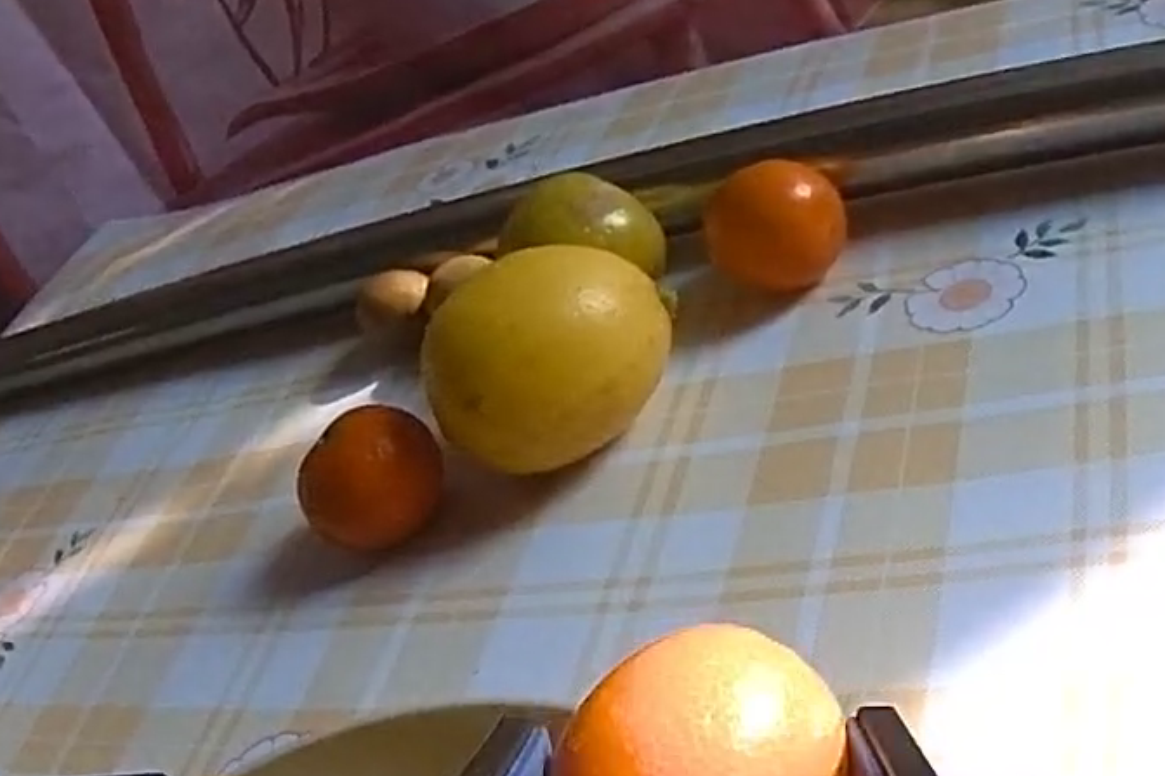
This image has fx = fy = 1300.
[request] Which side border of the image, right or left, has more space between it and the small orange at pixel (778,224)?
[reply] Left
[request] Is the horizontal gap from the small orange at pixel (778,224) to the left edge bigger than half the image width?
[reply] Yes
